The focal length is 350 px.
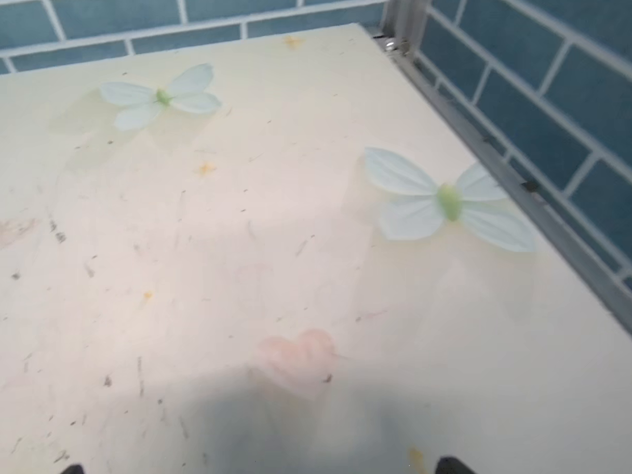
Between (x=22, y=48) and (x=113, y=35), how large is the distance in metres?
0.093

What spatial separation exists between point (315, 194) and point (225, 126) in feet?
0.338

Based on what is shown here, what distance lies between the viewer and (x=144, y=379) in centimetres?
14.8

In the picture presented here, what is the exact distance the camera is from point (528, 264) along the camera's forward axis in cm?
21.8

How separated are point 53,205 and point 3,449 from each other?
14.7 centimetres

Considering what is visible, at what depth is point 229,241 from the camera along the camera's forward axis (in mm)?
209

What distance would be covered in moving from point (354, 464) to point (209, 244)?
13.3 cm

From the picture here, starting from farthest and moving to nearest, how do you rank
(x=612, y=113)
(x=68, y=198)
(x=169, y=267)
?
(x=612, y=113) → (x=68, y=198) → (x=169, y=267)

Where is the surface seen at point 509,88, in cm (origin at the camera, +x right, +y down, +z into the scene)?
(16.7, -12.1, 36.5)

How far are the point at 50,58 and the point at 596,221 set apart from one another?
0.518 metres

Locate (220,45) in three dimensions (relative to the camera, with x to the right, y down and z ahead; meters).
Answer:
(-0.103, -0.186, 0.378)

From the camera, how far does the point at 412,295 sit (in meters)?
0.196

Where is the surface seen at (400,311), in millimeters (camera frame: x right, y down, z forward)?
(42, 37, 189)

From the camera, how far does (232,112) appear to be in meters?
0.301

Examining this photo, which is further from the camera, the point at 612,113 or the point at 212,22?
the point at 212,22

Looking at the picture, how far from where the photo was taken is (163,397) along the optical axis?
5.69 inches

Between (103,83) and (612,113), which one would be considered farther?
(103,83)

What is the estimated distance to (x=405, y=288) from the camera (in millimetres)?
198

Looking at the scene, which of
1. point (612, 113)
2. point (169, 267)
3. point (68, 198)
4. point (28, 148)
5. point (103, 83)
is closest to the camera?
point (169, 267)

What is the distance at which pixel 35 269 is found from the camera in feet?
0.595

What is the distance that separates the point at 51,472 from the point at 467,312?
20.5cm

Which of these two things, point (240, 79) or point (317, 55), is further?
point (317, 55)

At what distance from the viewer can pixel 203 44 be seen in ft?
1.327
